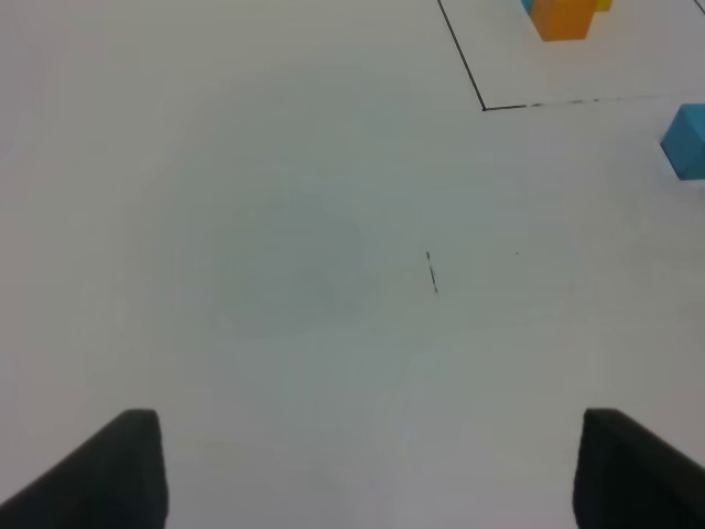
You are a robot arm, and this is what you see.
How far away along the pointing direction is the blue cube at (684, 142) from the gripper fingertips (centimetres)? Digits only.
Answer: 38.0
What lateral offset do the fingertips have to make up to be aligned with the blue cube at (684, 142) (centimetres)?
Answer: 23.4 to the right
